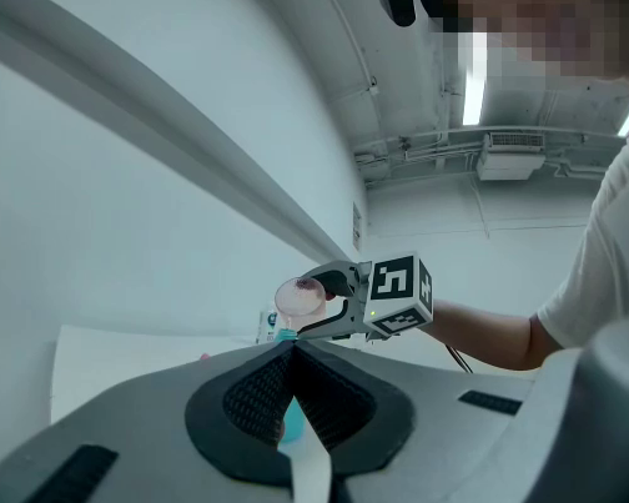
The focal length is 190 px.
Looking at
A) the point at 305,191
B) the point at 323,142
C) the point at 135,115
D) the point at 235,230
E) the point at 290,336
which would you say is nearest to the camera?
the point at 290,336

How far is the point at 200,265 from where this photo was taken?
655 millimetres

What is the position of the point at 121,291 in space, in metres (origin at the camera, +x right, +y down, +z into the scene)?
(-0.573, 0.125, 0.390)

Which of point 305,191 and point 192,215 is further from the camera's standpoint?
point 305,191

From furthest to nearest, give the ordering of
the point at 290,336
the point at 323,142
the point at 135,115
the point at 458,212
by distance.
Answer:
the point at 458,212
the point at 323,142
the point at 135,115
the point at 290,336

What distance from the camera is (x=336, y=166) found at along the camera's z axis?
1.723m

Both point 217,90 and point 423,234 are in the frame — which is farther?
point 423,234

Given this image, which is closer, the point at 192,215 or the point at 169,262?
the point at 169,262

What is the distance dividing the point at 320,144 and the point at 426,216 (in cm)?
206.7

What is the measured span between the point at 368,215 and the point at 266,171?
2.480 m

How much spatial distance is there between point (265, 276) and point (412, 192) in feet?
9.166

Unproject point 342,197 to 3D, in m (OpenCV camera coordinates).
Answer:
(0.284, -0.533, 1.839)

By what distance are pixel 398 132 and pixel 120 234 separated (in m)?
2.854

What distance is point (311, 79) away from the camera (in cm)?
135.7

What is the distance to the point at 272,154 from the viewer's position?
0.850 meters

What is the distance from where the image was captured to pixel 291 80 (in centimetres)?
104.7

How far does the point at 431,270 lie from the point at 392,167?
5.340ft

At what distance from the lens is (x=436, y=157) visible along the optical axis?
241.2 centimetres

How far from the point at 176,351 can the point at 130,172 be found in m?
0.573

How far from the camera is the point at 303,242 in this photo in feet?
4.646

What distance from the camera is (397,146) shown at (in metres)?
2.257

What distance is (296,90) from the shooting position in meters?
1.099

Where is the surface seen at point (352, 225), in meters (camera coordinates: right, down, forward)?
(0.433, -0.295, 2.121)
